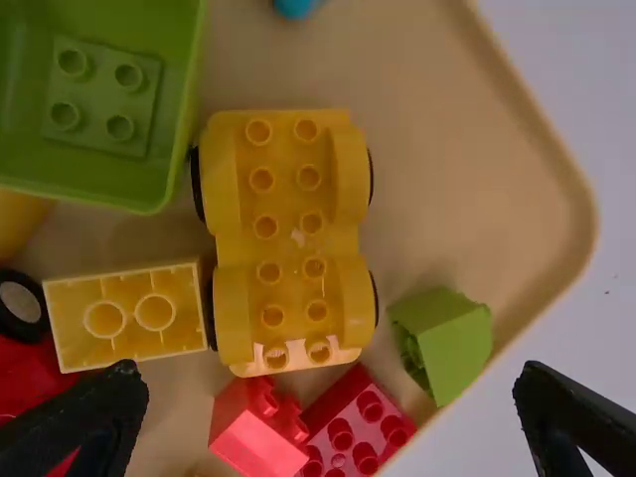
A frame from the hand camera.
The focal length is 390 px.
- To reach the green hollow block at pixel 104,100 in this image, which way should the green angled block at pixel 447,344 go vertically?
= up
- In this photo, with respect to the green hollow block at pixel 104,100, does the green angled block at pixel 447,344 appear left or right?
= right
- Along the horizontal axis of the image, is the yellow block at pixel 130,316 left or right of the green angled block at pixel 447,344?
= left
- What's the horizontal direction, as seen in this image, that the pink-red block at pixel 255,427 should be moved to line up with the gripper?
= right
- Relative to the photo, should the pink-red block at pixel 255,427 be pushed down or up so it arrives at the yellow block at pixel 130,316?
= up
